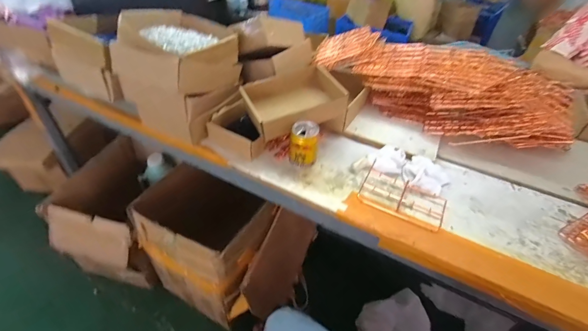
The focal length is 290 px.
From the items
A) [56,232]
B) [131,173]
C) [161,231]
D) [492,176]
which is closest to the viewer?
[492,176]

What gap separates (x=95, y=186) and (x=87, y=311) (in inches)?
18.14

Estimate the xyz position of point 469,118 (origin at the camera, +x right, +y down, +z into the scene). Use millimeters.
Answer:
(436, -116, 721)

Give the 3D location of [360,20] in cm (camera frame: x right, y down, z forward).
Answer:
(54.3, -118.7, 238.2)

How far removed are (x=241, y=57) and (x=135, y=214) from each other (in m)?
0.522

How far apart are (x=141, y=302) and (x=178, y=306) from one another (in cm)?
13.2

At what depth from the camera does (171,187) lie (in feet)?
2.646

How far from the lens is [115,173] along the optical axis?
1242 millimetres

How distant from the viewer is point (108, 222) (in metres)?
0.901

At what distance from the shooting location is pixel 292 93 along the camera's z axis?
73.1 cm

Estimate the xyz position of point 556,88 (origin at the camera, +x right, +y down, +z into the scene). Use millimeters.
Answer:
(635, -187, 702)

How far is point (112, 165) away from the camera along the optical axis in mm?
1235

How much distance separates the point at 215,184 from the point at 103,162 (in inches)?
27.00

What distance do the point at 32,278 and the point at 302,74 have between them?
3.704 ft

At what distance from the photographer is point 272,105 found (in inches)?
28.87

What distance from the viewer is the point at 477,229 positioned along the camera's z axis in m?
0.553

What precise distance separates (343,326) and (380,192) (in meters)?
0.728

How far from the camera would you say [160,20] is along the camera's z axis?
0.711m

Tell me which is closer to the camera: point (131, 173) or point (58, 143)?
point (58, 143)

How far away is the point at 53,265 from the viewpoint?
1031 millimetres

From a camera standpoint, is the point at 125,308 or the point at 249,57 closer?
the point at 249,57

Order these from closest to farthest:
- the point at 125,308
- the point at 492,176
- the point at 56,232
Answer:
1. the point at 492,176
2. the point at 56,232
3. the point at 125,308

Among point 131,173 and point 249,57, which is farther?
point 131,173
